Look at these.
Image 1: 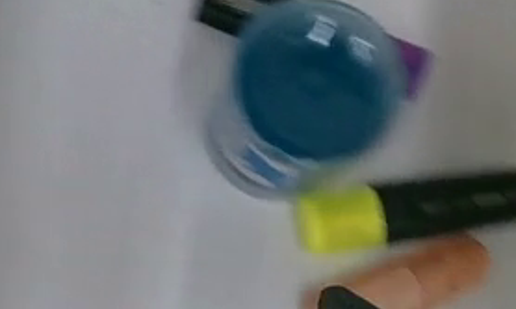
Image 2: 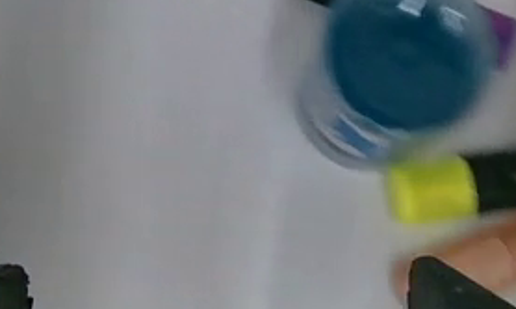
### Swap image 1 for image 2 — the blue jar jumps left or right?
right

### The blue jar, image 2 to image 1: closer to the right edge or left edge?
left edge

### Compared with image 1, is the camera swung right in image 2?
no

